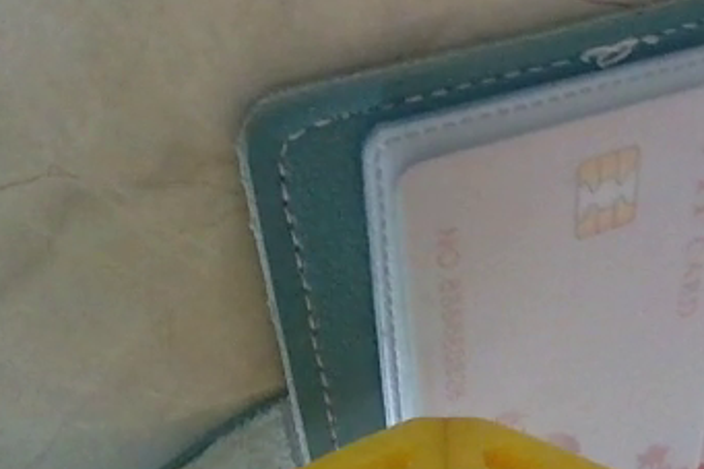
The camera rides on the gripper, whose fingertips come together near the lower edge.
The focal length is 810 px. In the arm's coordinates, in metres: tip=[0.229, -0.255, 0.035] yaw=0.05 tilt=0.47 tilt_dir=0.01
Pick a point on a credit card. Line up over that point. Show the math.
Credit card: pixel (587, 277)
Going straight down, the gripper lands at: (412, 410)
Error right in the image ≈ 0.024 m
Error up in the image ≈ 0.013 m
Image right, in the arm's axes = (cos(yaw), sin(yaw)) = (cos(0.05), sin(0.05)) = (0.999, 0.050)
Image up, in the arm's axes = (-sin(yaw), cos(yaw)) = (-0.050, 0.999)
Move = error right × image right + error up × image up = 0.024 × (0.999, 0.050) + 0.013 × (-0.050, 0.999) = (0.023, 0.014) m
New position = tip + move = (0.229, -0.255) + (0.023, 0.014) = (0.252, -0.241) m
Distance to move = √(0.023² + 0.014²) = 0.027 m
Already lined up (within 0.02 m)? 0.027 ≥ 0.02, so no
